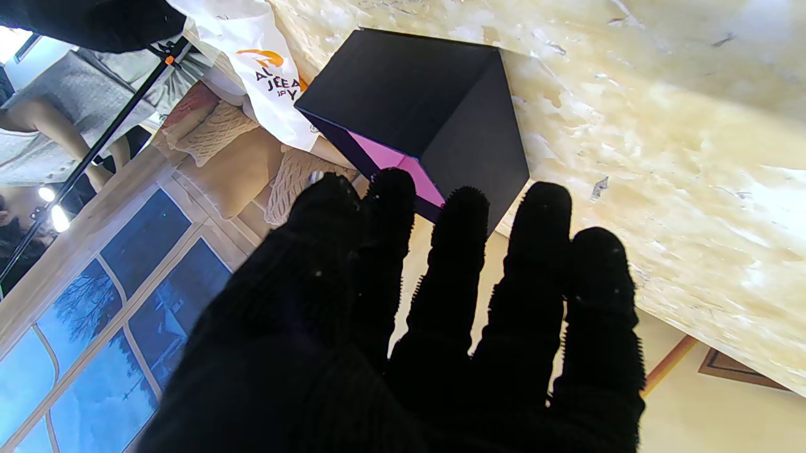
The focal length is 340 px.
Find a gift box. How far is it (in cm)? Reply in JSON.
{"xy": [407, 101], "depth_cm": 19.6}
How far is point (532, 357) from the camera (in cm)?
10.2
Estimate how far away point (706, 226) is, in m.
0.200
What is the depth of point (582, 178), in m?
0.240
